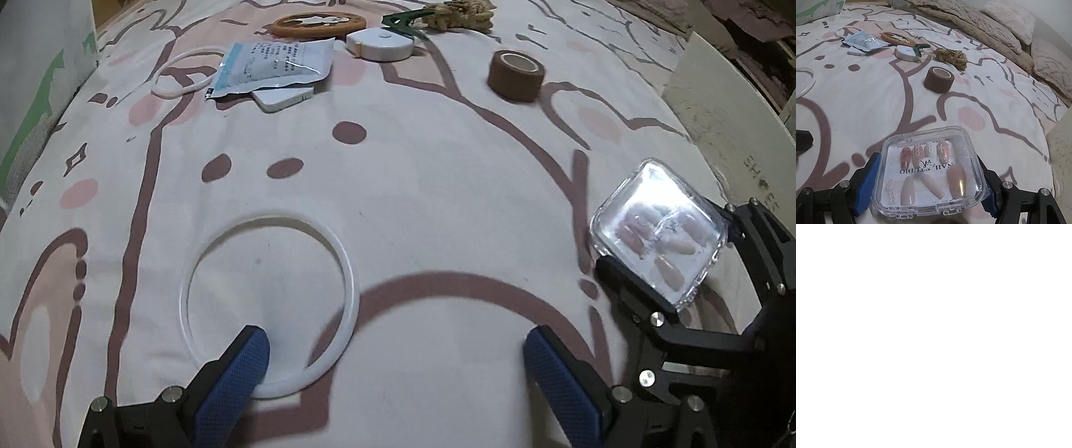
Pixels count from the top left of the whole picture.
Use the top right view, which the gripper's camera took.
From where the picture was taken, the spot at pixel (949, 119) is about 17.5 cm away.
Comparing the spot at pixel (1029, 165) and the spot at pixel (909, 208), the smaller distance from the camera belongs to the spot at pixel (909, 208).
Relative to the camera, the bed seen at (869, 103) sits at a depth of 15.2 cm.
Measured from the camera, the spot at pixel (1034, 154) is 18.0 cm away.
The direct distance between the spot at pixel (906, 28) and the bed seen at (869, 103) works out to 40.6 cm.
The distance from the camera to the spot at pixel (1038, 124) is 25.9 cm.
